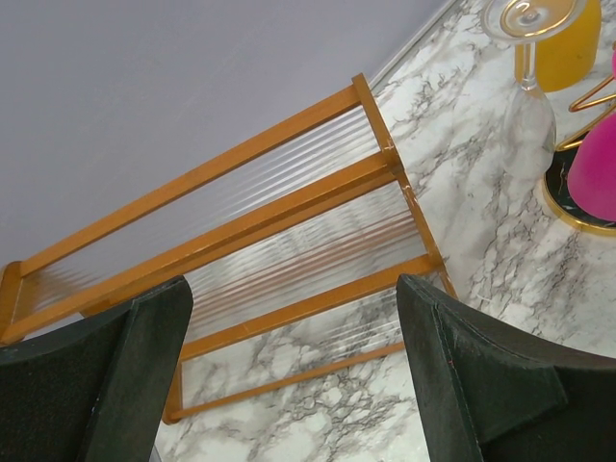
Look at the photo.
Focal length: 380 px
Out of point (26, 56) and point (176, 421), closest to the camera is point (26, 56).
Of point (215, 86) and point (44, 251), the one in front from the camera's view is point (44, 251).
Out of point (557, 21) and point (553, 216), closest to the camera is point (557, 21).
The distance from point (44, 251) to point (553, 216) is 66 centimeters.
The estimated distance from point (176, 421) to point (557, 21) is 69 centimeters.
